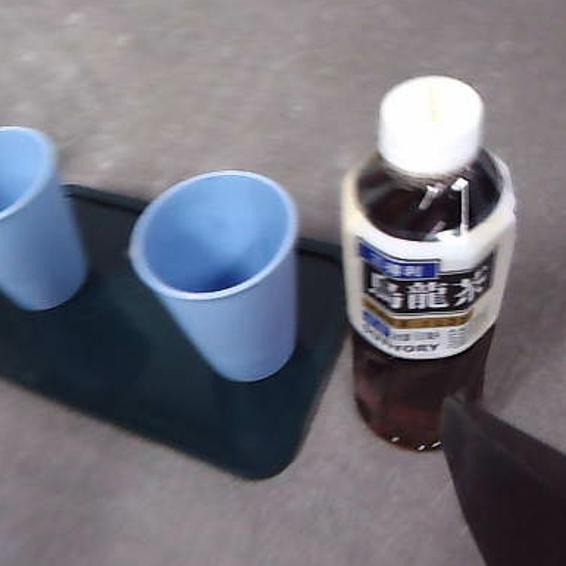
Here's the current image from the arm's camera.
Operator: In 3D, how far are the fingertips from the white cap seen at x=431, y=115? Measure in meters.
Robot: 0.141 meters
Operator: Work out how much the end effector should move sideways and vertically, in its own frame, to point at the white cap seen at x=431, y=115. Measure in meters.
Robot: 0.075 meters right, 0.038 meters up
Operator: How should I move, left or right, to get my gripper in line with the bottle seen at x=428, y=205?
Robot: Right
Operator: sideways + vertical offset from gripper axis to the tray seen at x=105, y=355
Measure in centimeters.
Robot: 5.9 centimeters left, 13.8 centimeters down
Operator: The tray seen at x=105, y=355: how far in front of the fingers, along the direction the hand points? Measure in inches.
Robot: 10.6 inches
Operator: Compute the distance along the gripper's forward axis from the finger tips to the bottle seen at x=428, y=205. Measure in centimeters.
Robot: 11.3 centimeters
